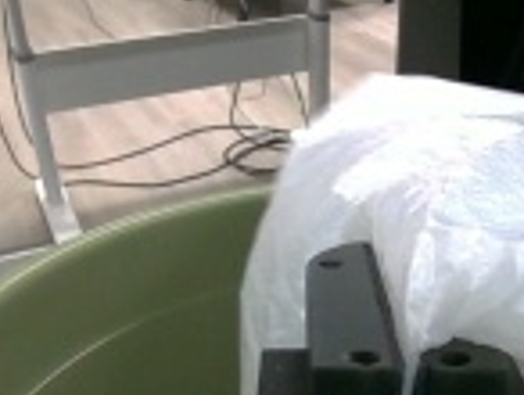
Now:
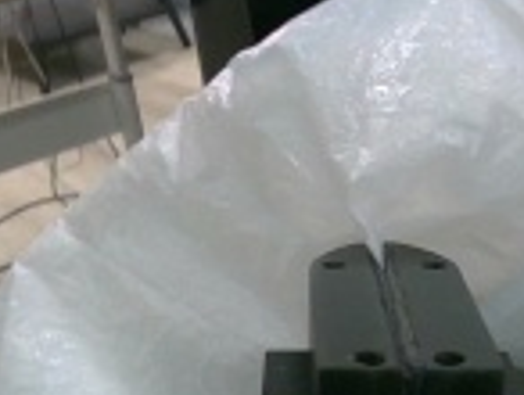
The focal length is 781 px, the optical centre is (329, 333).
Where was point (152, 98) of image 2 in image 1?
[343, 45]
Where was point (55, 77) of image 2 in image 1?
[255, 10]
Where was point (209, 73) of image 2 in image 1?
[406, 26]
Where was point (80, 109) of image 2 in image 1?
[272, 41]
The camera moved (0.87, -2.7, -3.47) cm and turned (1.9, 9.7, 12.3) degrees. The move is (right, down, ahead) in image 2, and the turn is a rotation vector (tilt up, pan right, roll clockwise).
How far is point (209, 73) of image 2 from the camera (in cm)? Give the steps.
Same point in image 1: (406, 26)
Lens distortion: small
With the camera's turn undone = (406, 26) rotated by (-1.9, -9.7, -12.3) degrees = (210, 59)
Disparity in y = 59 - 73 = -14 px
Pixels from centre = 59 - 333 = -274 px
Depth = (focal length * move down - pixels from centre * move ahead) / disparity = (781 * (-2.7) - (-274) * (-3.47)) / (-14) = (-2108.7 - 950.78) / (-14) = -3059.48 / (-14) = 218.5 cm
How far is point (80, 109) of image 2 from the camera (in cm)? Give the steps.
Same point in image 1: (272, 41)
Lens distortion: small
With the camera's turn undone = (272, 41) rotated by (-1.9, -9.7, -12.3) degrees = (78, 94)
Disparity in y = 94 - 109 = -15 px
Pixels from centre = 94 - 333 = -239 px
Depth = (focal length * move down - pixels from centre * move ahead) / disparity = (781 * (-2.7) - (-239) * (-3.47)) / (-15) = (-2108.7 - 829.33) / (-15) = -2938.03 / (-15) = 195.9 cm
